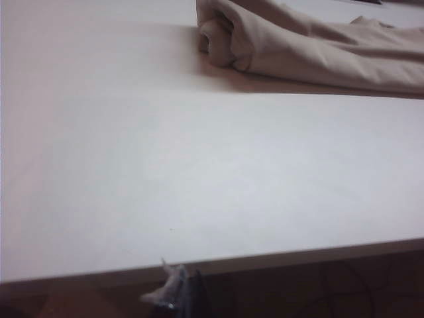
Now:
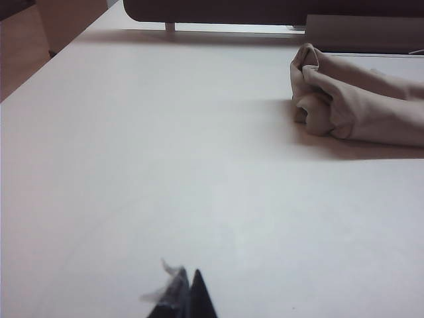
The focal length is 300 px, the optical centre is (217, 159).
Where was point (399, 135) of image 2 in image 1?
[294, 69]
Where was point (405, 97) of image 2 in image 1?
[306, 33]
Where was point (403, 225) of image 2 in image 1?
[284, 152]
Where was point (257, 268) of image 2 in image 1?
[141, 196]
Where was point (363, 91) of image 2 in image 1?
[264, 21]
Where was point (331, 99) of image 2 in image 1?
[232, 26]
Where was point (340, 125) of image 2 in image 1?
[240, 56]
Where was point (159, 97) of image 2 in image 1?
[43, 12]
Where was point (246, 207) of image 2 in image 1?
[136, 137]
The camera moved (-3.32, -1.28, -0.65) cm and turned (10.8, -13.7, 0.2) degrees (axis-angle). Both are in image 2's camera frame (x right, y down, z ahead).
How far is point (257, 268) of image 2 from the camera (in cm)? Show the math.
Same point in image 1: (141, 196)
Lens distortion: small
Corrected for the turn = (141, 196) rotated by (-10.8, 13.7, -0.2) degrees = (213, 254)
Disparity in x = 213 - 257 = -44 px
Pixels from centre = 213 - 217 = -4 px
Depth = (focal length · move right - pixels from centre · move ahead) / disparity = (300 · (-3.32) - (-4) · (-0.65)) / (-44) = (-996 - 2.6) / (-44) = -998.6 / (-44) = 22.7 cm
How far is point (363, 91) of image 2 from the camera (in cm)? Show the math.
Same point in image 1: (264, 21)
Lens distortion: small
Corrected for the turn = (264, 21) rotated by (-10.8, 13.7, -0.2) degrees = (336, 78)
Disparity in x = 336 - 363 = -27 px
Pixels from centre = 336 - 217 = 119 px
Depth = (focal length · move right - pixels from centre · move ahead) / disparity = (300 · (-3.32) - 119 · (-0.65)) / (-27) = (-996 - (-77.35)) / (-27) = -918.65 / (-27) = 34.0 cm
